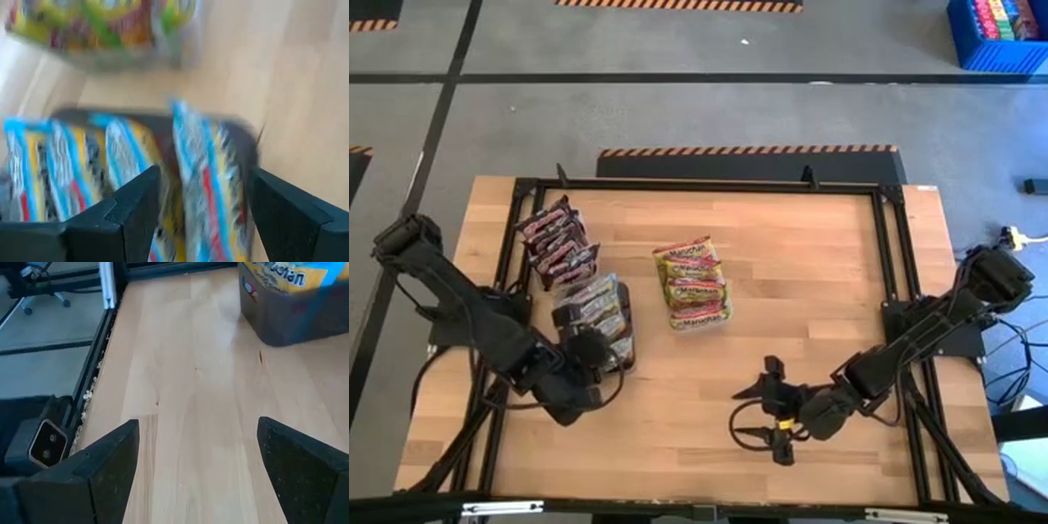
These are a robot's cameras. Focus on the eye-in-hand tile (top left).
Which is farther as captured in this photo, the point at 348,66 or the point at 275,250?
the point at 348,66

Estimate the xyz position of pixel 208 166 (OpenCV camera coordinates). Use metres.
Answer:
(0.025, 0.025, 0.167)

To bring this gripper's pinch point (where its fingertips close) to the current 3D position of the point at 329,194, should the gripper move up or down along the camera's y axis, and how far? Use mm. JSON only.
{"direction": "down", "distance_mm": 42}

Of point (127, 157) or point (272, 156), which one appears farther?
point (272, 156)

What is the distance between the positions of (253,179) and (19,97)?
1.181ft

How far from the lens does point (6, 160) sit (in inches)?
12.66

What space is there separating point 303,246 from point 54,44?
0.908 ft

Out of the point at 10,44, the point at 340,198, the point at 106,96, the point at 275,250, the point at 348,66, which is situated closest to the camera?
the point at 275,250

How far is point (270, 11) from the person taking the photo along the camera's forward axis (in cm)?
27.6

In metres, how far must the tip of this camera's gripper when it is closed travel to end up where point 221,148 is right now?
0.061

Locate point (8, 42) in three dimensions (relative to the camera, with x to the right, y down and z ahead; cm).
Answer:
(-25.9, -13.9, 37.2)

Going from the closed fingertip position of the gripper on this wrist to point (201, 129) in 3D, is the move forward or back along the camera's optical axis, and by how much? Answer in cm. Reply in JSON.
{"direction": "forward", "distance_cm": 6.1}

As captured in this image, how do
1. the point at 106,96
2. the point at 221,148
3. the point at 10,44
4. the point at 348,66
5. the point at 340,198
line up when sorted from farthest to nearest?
the point at 10,44 → the point at 106,96 → the point at 348,66 → the point at 340,198 → the point at 221,148

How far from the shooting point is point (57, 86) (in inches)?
12.99

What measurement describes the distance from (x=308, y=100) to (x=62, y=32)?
264mm

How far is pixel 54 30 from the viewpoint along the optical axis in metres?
0.238

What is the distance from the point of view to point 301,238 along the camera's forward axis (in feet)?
0.208

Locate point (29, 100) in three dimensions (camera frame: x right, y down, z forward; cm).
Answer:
(-20.5, -4.4, 33.6)

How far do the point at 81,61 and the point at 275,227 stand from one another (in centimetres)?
27.9

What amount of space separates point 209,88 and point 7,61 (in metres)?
0.315

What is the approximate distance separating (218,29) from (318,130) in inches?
6.48

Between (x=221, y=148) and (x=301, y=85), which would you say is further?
(x=301, y=85)

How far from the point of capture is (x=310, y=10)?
26.5cm

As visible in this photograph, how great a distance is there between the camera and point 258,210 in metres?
0.090

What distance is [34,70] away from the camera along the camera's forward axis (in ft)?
1.137

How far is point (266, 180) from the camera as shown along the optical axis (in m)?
0.086

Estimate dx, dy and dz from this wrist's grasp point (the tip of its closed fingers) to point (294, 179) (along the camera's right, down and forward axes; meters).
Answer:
(0.108, 0.029, 0.123)
